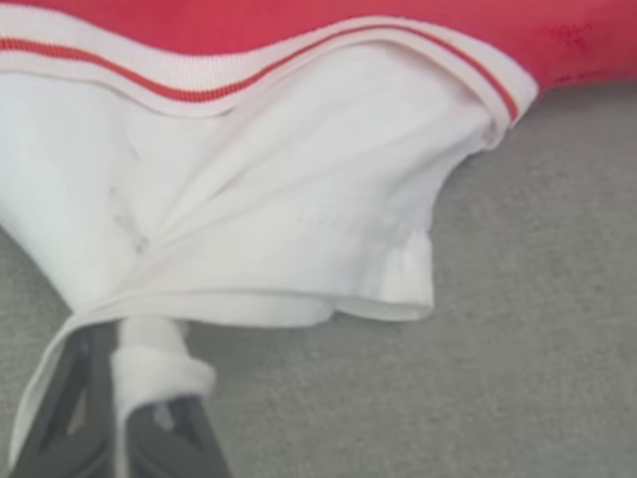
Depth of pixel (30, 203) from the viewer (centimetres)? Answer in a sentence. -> It's roughly 12.9 centimetres from the lens.
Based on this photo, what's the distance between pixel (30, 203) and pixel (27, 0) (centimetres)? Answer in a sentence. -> They're about 5.2 centimetres apart.
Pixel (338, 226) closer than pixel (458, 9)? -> yep
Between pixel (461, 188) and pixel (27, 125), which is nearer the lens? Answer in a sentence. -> Pixel (27, 125) is the nearer one.
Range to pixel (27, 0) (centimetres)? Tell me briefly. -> Looks like 15.0 centimetres.
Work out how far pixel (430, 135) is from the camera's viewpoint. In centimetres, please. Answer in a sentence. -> I'd say 17.0 centimetres.
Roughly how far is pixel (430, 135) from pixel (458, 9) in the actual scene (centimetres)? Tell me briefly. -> 4.6 centimetres
